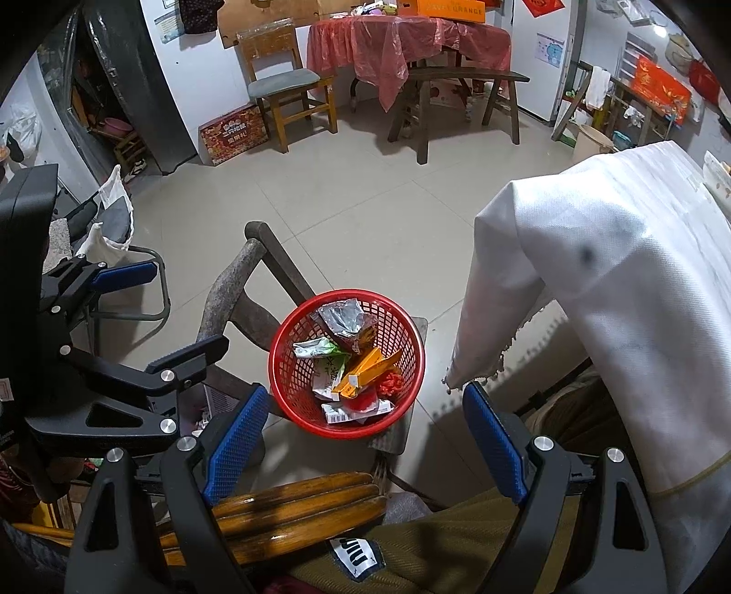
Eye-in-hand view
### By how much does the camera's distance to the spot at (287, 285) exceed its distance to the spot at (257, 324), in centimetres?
roughly 7.7 cm

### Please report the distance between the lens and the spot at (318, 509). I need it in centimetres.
roughly 13.1 cm

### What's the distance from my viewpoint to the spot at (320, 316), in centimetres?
roughly 38.9 cm

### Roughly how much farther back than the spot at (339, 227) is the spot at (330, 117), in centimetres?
roughly 31.2 cm

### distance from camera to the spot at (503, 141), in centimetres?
roughly 134.7 cm

